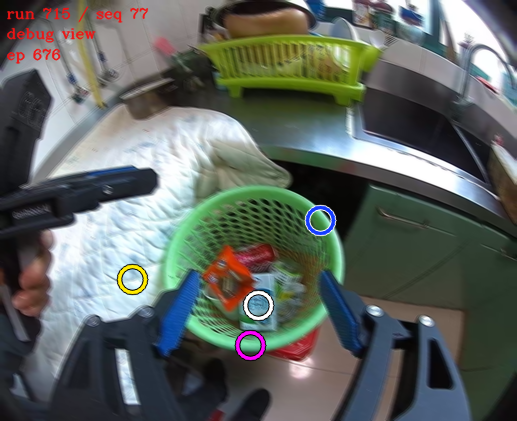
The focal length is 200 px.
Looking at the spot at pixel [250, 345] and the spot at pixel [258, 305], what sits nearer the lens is the spot at pixel [250, 345].
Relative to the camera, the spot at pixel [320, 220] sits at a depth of 301 mm.
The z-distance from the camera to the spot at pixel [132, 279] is 246 mm.
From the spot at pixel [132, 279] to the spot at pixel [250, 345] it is 193 mm.
